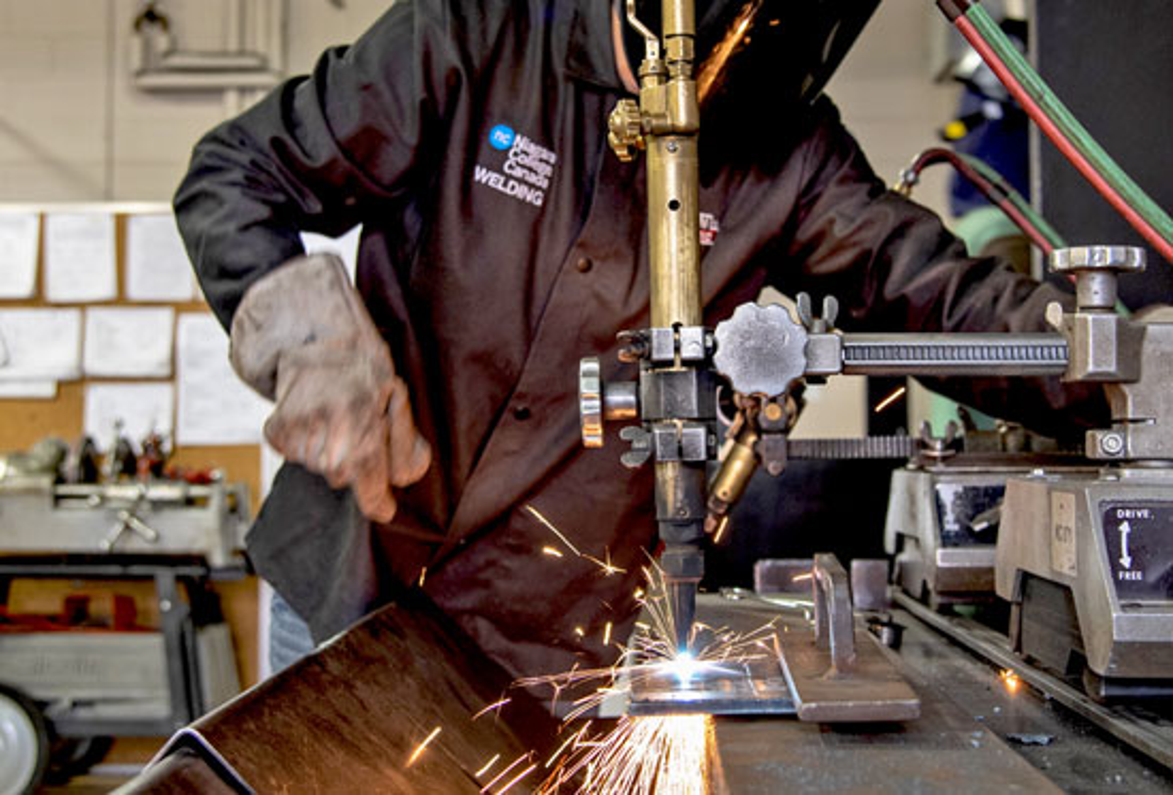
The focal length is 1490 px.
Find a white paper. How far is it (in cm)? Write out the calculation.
Location: (212, 388)
Edge pixels: (188, 314), (231, 444)
Size in pixels = √((231 − 188)² + (444 − 314)²) = 137 px
True size ≈ 31.0 cm
Depth = focal length × true size / size in pixels = 1490 × 31.0 / 137 = 337.2 cm
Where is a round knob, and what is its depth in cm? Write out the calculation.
Location: (760, 350)
Edge pixels: (717, 325), (802, 374)
Size in pixels = √((802 − 717)² + (374 − 325)²) = 98 px
True size ≈ 7.1 cm
Depth = focal length × true size / size in pixels = 1490 × 7.1 / 98 = 107.9 cm
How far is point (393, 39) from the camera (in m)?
1.47
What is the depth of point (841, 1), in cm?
125.3
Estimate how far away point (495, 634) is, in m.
1.49
